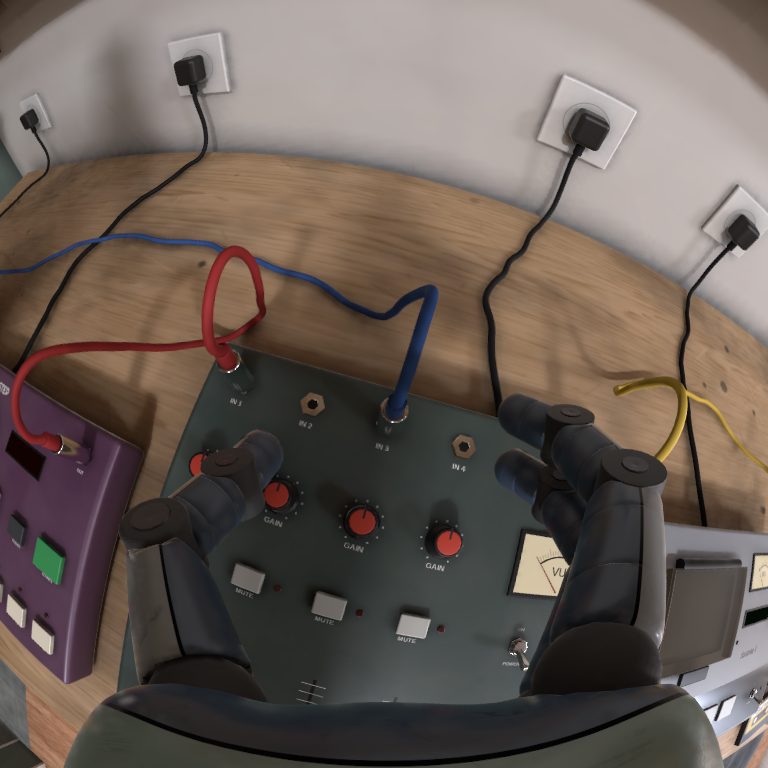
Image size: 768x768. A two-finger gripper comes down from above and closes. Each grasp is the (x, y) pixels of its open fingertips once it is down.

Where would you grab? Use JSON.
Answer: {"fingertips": [[432, 578], [449, 505]]}

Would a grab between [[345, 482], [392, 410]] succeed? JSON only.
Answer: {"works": false, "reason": "misses"}

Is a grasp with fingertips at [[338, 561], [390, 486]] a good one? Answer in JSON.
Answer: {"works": true}

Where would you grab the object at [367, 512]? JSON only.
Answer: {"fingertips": [[358, 486], [365, 557]]}

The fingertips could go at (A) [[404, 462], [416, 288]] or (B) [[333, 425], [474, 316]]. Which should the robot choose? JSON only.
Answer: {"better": "B", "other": "blocked"}

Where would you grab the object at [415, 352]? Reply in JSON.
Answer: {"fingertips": [[380, 351], [441, 370]]}

